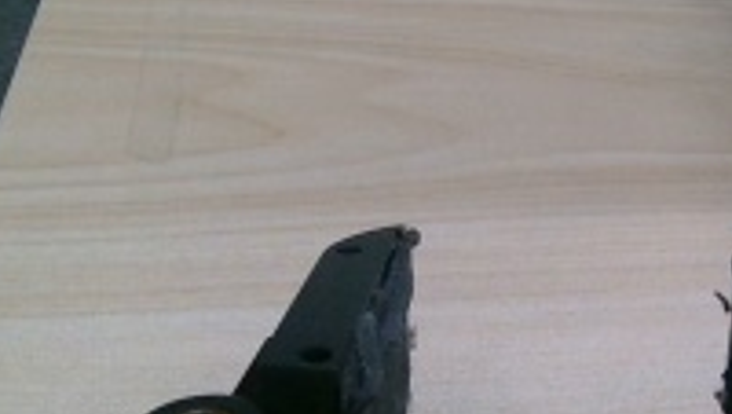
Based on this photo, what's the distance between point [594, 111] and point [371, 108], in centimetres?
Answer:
about 5.6 centimetres
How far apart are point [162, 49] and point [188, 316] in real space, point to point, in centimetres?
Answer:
about 8.3 centimetres
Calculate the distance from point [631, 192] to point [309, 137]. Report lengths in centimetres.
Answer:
about 7.5 centimetres
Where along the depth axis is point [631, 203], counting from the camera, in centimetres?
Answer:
about 17.5 centimetres
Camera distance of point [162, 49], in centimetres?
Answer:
about 21.0 centimetres
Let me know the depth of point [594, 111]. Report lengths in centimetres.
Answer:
about 19.7 centimetres
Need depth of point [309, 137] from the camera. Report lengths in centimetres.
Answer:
about 18.8 centimetres
